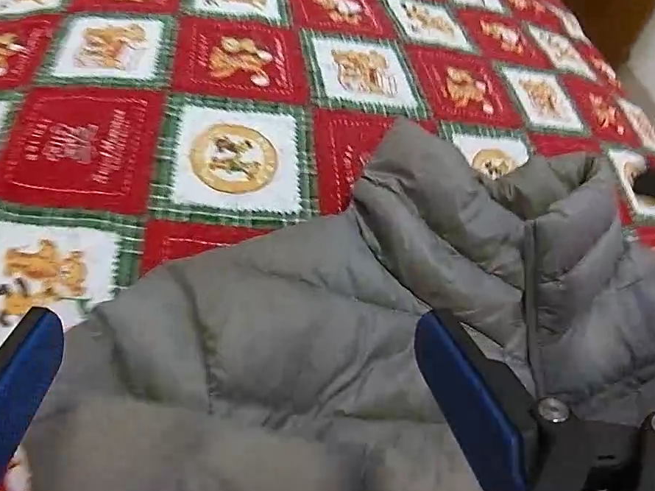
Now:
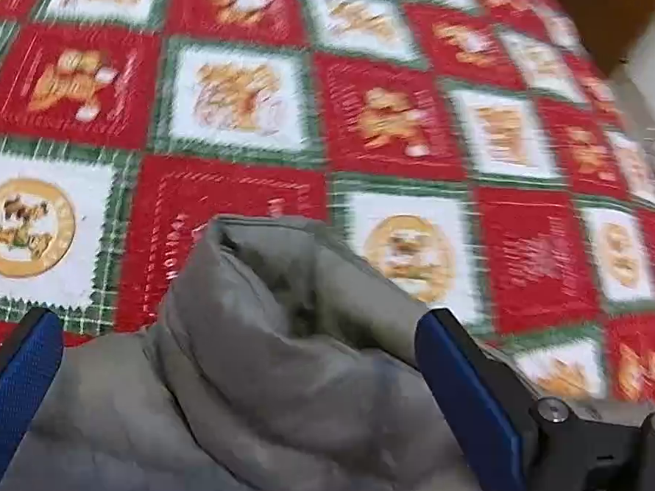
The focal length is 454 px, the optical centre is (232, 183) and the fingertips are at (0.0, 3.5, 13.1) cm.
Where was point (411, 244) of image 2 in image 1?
[498, 167]
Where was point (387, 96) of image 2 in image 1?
[460, 73]
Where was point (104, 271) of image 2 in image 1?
[305, 186]
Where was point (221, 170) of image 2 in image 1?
[367, 118]
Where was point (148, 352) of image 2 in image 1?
[362, 226]
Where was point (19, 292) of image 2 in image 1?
[243, 204]
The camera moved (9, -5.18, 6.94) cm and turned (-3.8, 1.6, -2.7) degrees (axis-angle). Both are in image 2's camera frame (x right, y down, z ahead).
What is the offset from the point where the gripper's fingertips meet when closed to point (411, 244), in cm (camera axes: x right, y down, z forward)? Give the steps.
Same point in image 1: (498, 167)
Lens distortion: large, but it mostly cancels out here
Corrected for the turn = (498, 167) rotated by (3.8, -1.6, 2.7) degrees = (483, 149)
Parallax in y = 149 - 244 = -95 px
Pixels from centre = 149 - 183 = -34 px
Depth = (focal length * move down - pixels from centre * move ahead) / parallax = (454 * (-5.18) - (-34) * 6.94) / (-95) = (-2351.72 - (-235.96)) / (-95) = -2115.76 / (-95) = 22.3 cm
Right of the camera ≈ 9.3 cm
Down from the camera ≈ 3.2 cm
Offset = (right, down, depth) - fingertips = (9.3, 3.2, 22.3) - (0.0, 3.5, 13.1) = (9.3, -0.3, 9.2) cm
Between the fingers? no
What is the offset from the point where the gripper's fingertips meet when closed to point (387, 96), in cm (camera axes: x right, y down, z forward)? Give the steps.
Same point in image 1: (460, 73)
Lens distortion: too large to triangulate
Depth ≈ 26.5 cm
Right of the camera ≈ 9.5 cm
Down from the camera ≈ -5.3 cm
Offset = (right, down, depth) - fingertips = (9.5, -5.3, 26.5) - (0.0, 3.5, 13.1) = (9.5, -8.8, 13.4) cm
Between the fingers? no
